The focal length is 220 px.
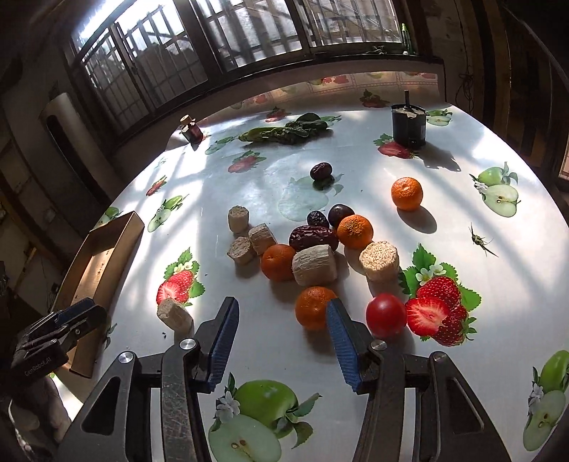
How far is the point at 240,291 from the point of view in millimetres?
200

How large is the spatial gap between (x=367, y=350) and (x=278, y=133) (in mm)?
402

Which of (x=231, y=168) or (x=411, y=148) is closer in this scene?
(x=411, y=148)

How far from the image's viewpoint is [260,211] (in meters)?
0.266

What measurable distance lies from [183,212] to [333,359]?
0.304 meters

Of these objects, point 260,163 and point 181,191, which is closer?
point 260,163

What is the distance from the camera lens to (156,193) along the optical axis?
17.06 inches

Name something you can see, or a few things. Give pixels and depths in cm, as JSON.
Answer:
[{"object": "mandarin", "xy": [314, 307], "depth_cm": 14.3}]

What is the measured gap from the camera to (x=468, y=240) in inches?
6.04

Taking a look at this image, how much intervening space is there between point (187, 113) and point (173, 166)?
38.81 inches

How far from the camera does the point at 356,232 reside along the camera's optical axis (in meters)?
0.174

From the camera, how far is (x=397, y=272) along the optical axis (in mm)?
162

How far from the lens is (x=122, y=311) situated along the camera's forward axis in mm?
228

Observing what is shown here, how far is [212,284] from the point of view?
0.215 meters

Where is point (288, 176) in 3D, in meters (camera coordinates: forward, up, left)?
(0.299, 0.097, -0.010)

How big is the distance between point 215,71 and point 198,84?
22.9 centimetres

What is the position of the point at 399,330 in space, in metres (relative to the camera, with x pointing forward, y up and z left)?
(0.121, -0.056, -0.078)

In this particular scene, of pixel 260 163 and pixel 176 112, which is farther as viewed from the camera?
pixel 176 112
